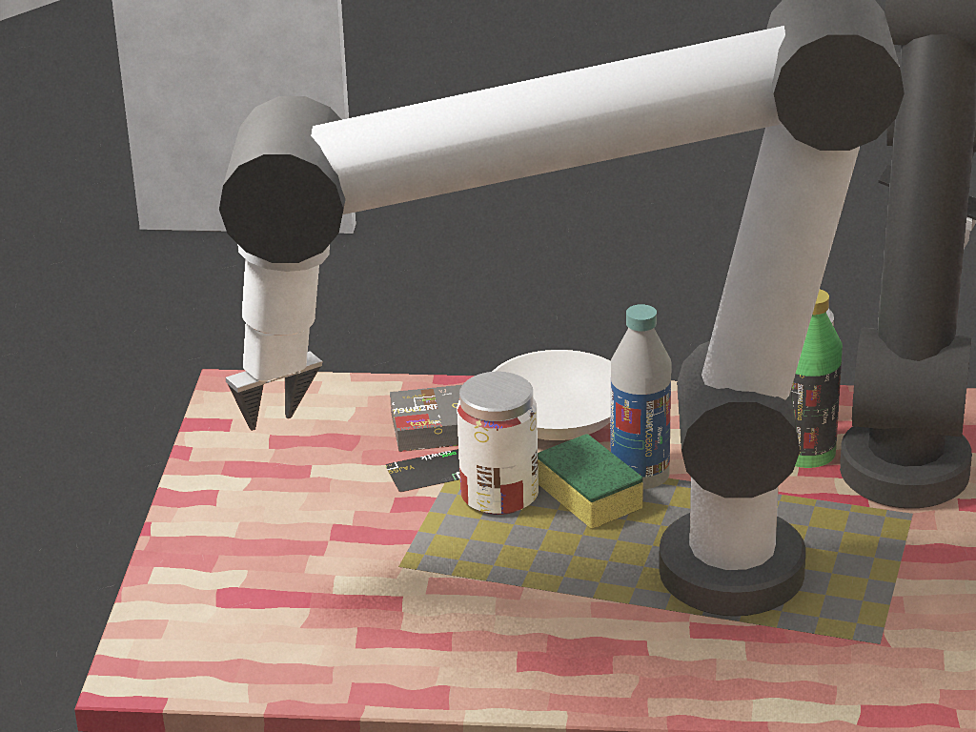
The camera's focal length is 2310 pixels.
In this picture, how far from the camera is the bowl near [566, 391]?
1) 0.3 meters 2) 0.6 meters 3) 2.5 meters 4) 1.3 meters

3)

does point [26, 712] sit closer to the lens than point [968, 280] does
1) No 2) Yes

2)

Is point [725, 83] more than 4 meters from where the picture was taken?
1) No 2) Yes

1)

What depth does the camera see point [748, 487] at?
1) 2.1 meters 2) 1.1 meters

1)

